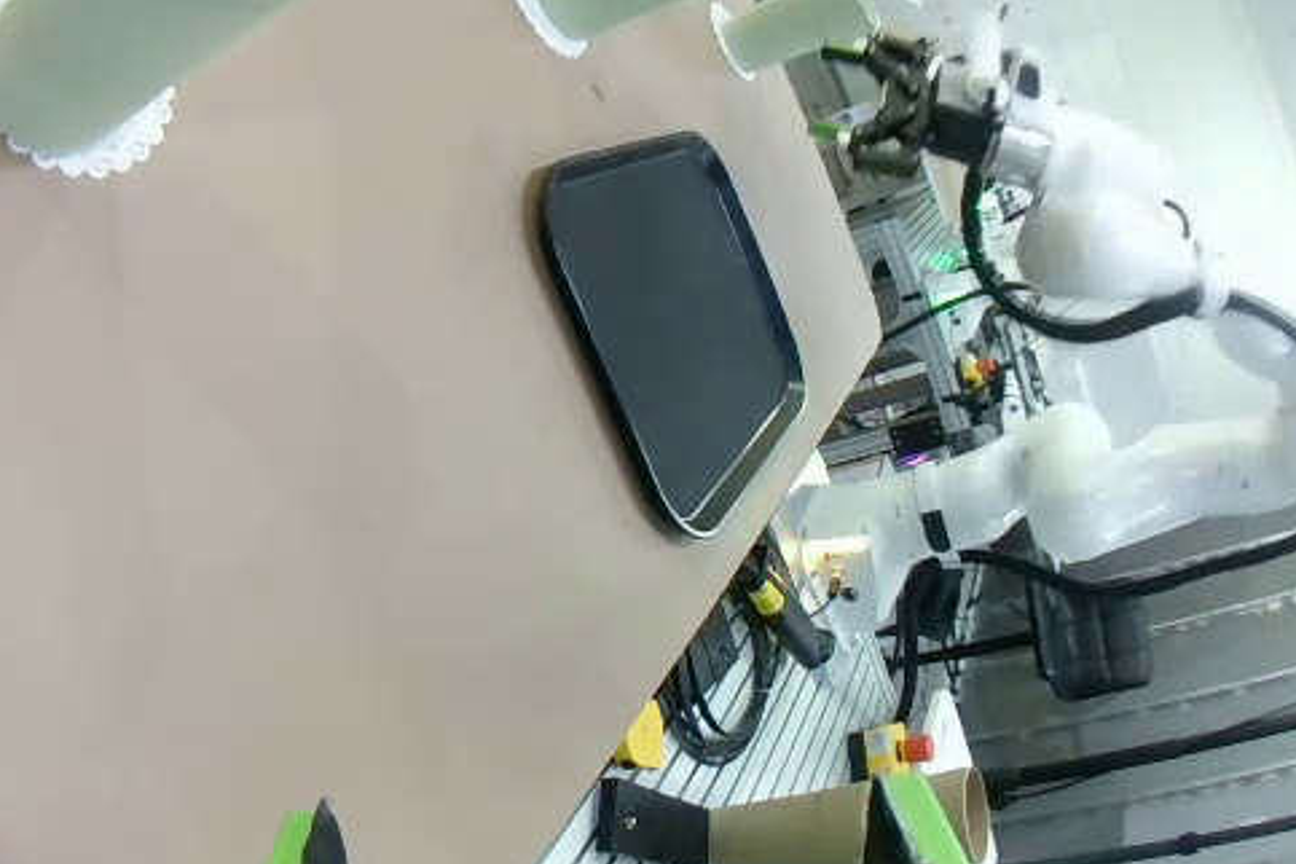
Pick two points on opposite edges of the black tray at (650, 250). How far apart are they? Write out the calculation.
Physical span ≈ 26.2 cm
Opposite edges: (610, 151), (747, 483)
Span in pixels = sqrt((747 - 610)^2 + (483 - 151)^2) = 359 px
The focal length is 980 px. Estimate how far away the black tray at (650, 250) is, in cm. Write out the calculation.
Depth = focal length * physical span / span in pixels = 980 * 26.2 / 359 = 71.5 cm
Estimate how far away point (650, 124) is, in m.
0.752
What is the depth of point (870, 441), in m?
2.910
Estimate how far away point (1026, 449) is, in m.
1.044
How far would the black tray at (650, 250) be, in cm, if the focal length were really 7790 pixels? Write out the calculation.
Depth = focal length * physical span / span in pixels = 7790 * 26.2 / 359 = 568.5 cm
